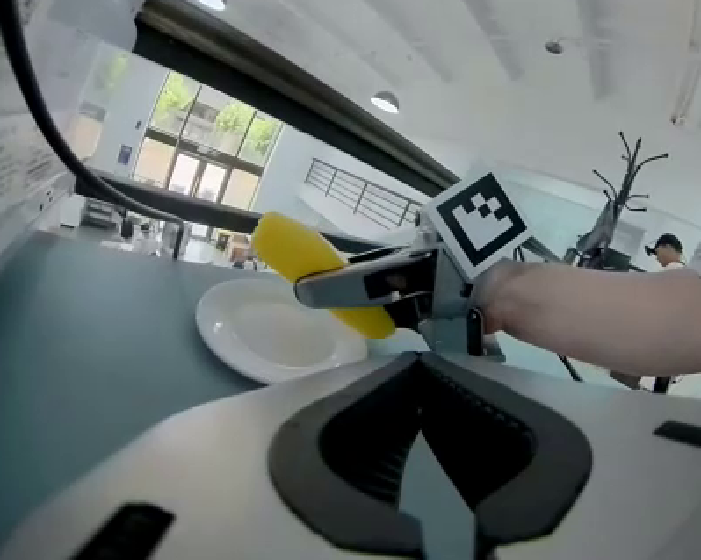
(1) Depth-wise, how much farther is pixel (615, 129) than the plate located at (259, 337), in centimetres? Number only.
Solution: 185
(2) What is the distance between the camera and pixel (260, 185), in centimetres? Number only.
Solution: 657
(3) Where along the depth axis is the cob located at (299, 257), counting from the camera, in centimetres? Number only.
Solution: 23
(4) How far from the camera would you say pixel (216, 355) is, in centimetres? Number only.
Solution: 20
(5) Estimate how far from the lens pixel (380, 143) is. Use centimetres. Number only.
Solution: 40
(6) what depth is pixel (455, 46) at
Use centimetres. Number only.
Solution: 296
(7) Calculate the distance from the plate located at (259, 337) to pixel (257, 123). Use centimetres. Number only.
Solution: 744
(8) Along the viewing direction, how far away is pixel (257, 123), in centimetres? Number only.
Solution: 608
